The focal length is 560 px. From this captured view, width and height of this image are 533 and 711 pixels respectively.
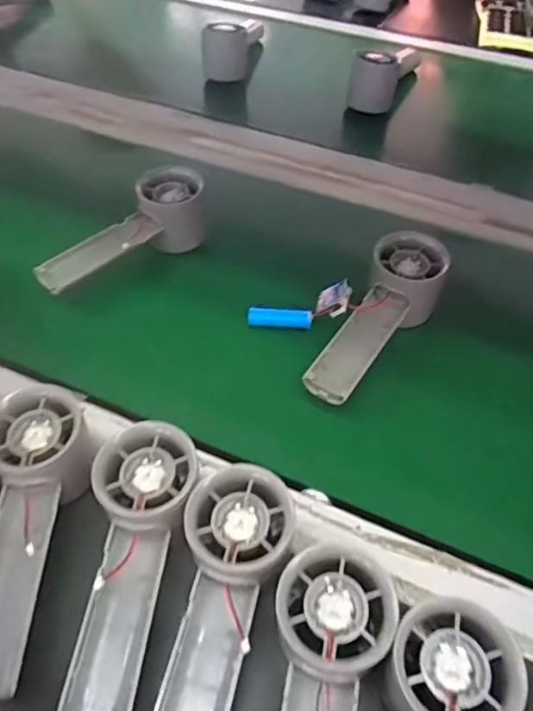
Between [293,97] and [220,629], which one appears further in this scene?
[293,97]

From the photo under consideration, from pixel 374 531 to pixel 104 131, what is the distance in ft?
1.712

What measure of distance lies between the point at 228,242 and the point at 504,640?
0.413 metres

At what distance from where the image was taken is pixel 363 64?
638 mm

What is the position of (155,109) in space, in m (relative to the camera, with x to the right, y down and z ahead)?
(-0.132, -0.294, 0.671)

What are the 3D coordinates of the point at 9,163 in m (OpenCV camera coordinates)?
(-0.273, -0.204, 0.596)

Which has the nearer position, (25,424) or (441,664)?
(441,664)

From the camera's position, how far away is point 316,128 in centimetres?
87.6

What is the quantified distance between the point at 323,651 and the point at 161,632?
0.084 meters

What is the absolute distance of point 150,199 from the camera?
47.9 centimetres

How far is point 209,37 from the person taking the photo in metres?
0.675

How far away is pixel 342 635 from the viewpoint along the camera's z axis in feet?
0.883

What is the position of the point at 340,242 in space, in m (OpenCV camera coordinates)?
(0.074, -0.114, 0.566)

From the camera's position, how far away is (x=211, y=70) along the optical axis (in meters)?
0.702

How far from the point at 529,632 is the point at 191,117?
0.606 meters

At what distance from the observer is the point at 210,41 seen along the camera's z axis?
67.8cm

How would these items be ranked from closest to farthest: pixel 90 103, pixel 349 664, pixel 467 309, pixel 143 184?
1. pixel 349 664
2. pixel 143 184
3. pixel 467 309
4. pixel 90 103

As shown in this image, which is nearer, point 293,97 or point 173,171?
point 173,171

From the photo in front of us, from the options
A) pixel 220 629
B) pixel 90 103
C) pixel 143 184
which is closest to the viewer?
pixel 220 629

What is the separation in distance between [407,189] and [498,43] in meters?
0.394

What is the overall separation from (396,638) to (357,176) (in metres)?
0.452

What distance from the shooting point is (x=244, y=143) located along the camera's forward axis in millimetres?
619

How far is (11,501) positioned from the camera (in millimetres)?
324
